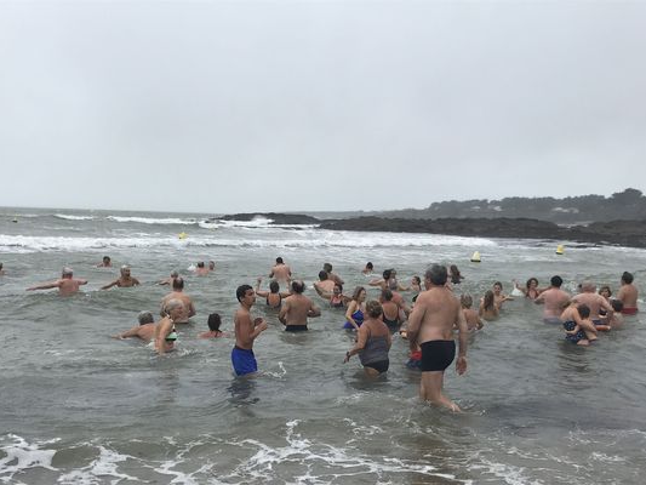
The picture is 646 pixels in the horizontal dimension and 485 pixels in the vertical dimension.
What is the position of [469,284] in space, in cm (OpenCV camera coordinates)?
(542, 155, 2049)

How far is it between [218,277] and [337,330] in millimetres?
9382

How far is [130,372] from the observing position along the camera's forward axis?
8400 millimetres

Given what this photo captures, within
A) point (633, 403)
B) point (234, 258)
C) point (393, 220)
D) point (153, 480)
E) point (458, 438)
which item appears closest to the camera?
point (153, 480)

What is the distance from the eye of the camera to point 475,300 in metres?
17.1

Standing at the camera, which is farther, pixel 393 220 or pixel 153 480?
pixel 393 220

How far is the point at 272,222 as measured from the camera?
70.4 metres

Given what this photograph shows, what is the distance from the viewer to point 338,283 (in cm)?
1553

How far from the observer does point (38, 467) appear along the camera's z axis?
17.3ft

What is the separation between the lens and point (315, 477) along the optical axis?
16.9 ft

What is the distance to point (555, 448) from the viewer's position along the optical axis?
586 cm

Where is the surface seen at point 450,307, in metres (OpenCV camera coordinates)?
(1.55, 0.79, 6.76)

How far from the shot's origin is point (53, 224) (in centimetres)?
4734

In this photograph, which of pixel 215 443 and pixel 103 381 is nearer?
pixel 215 443

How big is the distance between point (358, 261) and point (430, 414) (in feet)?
72.7

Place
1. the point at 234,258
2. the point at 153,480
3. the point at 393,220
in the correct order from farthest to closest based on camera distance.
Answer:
the point at 393,220
the point at 234,258
the point at 153,480

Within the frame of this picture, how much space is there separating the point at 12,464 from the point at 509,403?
5.78 meters

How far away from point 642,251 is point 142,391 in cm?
4229

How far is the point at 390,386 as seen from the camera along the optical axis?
8.00 m

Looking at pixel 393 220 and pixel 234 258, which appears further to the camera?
pixel 393 220

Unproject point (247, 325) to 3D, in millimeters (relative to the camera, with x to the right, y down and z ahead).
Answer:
(-1076, 1192, 8043)

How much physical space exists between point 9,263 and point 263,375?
17463 mm

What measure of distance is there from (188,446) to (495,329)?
8535 millimetres
